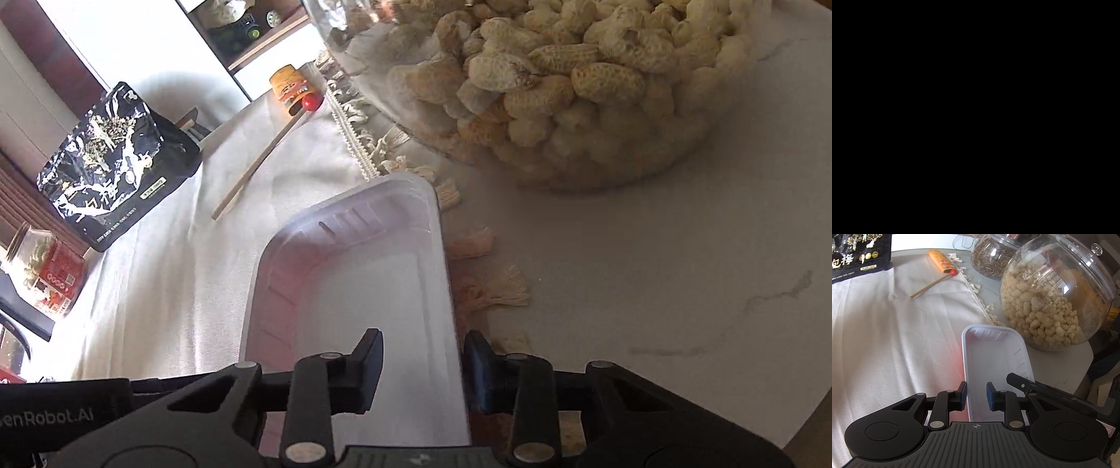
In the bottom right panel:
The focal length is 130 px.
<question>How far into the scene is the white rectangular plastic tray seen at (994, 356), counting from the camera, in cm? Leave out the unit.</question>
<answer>21.7</answer>
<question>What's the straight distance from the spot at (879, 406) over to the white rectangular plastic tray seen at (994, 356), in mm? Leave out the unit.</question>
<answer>196</answer>
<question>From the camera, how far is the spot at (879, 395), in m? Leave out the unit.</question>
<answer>0.149</answer>
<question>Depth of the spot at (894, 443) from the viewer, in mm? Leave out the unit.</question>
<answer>41</answer>
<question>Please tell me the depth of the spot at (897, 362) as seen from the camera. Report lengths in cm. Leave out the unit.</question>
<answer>18.1</answer>
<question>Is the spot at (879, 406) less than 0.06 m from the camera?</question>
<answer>No.</answer>
